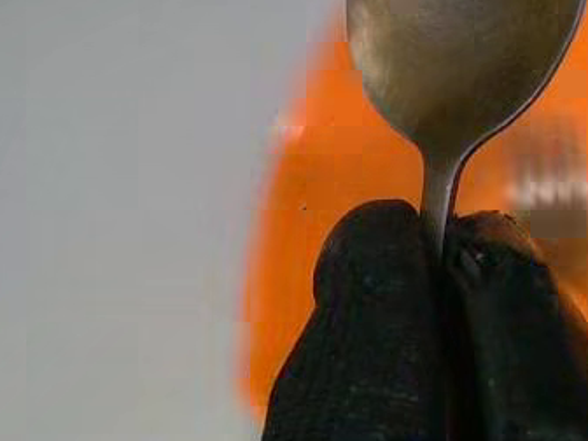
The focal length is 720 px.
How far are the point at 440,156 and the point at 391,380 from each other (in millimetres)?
52

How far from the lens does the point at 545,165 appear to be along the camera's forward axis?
223 mm

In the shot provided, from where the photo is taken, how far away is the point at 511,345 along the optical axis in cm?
6.4

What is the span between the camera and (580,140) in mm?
220

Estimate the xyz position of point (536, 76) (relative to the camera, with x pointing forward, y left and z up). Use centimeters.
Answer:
(9.9, -3.5, 2.1)

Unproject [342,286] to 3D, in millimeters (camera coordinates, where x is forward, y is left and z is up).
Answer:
(75, -5, -7)

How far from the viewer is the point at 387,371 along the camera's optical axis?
6.2 cm

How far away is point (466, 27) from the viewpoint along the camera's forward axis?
10.1cm

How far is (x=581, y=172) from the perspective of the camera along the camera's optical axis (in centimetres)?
21.8

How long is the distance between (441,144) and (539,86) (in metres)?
0.017

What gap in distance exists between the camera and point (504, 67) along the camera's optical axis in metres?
0.100

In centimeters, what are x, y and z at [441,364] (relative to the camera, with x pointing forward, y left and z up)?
(6.5, -1.4, -1.3)

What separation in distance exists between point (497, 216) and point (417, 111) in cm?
2.1

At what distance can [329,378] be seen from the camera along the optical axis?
0.208 ft

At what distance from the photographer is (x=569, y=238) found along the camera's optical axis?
0.215 metres
